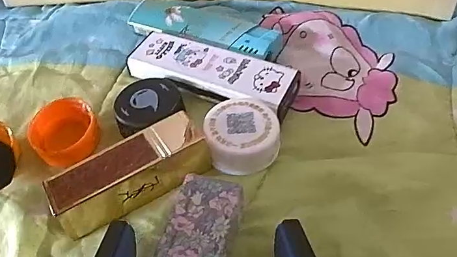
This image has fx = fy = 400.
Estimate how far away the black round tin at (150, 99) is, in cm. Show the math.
Real size ≈ 2.9 cm
Opposite edges: (114, 117), (176, 87)
Size in pixels = √((176 − 114)² + (117 − 87)²) = 69 px
Distance = focal length × real size ÷ size in pixels = 400 × 2.9 ÷ 69 = 16.8 cm
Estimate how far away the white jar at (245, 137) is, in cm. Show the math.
Real size ≈ 2.8 cm
Opposite edges: (204, 137), (280, 137)
Size in pixels = 280 − 204 = 76 px
Distance = focal length × real size ÷ size in pixels = 400 × 2.8 ÷ 76 = 14.7 cm
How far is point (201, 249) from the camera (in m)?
0.114
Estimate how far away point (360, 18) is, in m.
0.197
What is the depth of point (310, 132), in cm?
15.9
